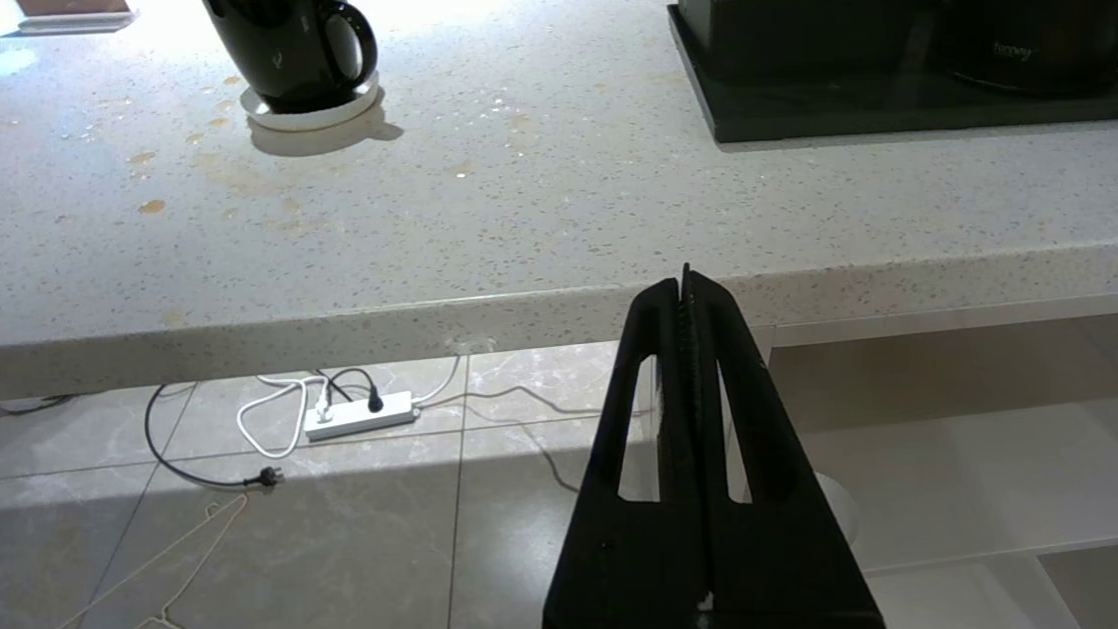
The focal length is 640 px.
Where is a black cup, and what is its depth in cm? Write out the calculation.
Position in the image: (277, 30)
Edge pixels: (234, 62), (359, 10)
Size in the image = √((359 - 234)² + (62 - 10)²) = 135 px
Real size ≈ 9.5 cm
Distance from the camera = focal length × real size / size in the image = 640 × 9.5 / 135 = 45.0 cm
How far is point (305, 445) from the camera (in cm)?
132.0
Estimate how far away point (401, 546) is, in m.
1.170
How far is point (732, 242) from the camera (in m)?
0.354
